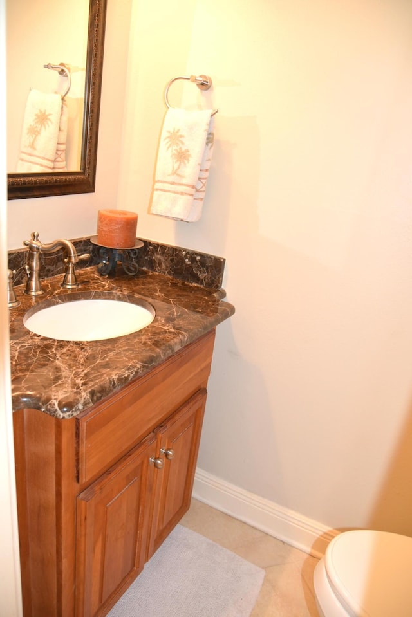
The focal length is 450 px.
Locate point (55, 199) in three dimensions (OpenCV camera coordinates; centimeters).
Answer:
(-48, -35, 143)

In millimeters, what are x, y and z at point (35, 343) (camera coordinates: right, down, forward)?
(-403, 82, 1056)

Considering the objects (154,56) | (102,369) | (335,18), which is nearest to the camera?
(102,369)

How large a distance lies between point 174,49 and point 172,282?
30.2 inches

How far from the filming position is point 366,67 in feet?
4.04

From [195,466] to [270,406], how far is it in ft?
1.14

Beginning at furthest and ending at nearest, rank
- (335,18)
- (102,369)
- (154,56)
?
(154,56), (335,18), (102,369)

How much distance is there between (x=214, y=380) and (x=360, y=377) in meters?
0.54

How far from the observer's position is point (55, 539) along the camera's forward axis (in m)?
1.00

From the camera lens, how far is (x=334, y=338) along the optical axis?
1470 mm

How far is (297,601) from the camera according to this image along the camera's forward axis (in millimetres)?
1510

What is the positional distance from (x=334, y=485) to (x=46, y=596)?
39.5 inches

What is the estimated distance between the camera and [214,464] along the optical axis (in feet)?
6.01

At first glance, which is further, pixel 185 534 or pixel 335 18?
pixel 185 534

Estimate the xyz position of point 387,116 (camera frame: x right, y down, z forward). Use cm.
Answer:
(50, -53, 124)

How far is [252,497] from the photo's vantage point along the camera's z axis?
70.0 inches

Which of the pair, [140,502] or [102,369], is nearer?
[102,369]

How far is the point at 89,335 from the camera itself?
1376mm

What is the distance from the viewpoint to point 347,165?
1.32 m

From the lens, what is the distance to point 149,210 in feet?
5.34

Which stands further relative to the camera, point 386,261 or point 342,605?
point 386,261

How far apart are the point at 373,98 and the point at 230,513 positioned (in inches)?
62.3

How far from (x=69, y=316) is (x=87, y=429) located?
495 mm
